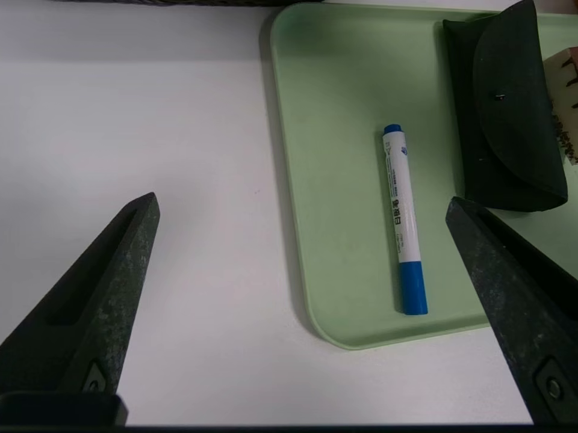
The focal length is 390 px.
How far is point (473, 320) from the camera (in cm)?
29.5
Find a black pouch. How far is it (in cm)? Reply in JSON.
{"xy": [511, 154], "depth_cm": 29.5}
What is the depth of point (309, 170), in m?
0.293
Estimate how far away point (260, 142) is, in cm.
29.2
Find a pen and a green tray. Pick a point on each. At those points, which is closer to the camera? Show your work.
Pen: at (399, 178), depth ≈ 29.0 cm
Green tray: at (359, 55), depth ≈ 32.4 cm
Depths: 29.0 < 32.4
Closer to the camera: pen
